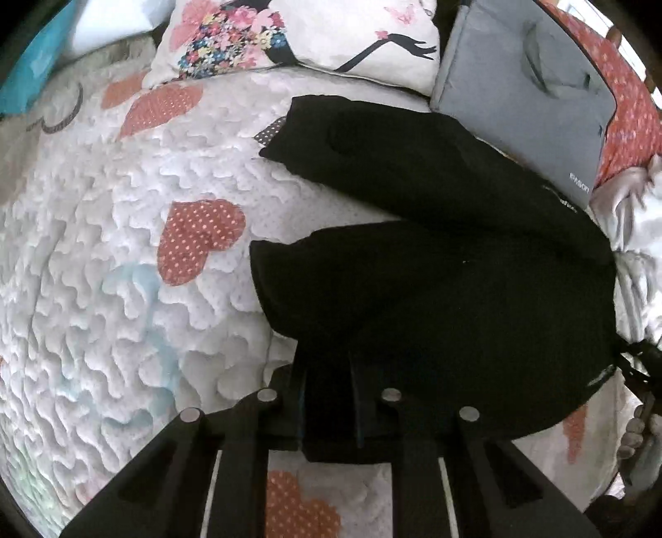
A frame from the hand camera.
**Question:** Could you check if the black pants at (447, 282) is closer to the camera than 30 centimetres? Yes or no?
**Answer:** Yes.

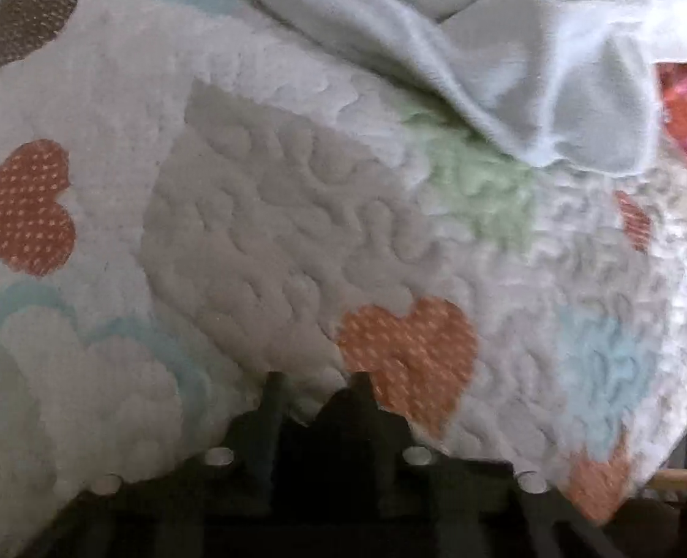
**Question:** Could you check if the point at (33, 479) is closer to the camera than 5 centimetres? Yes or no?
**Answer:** No.

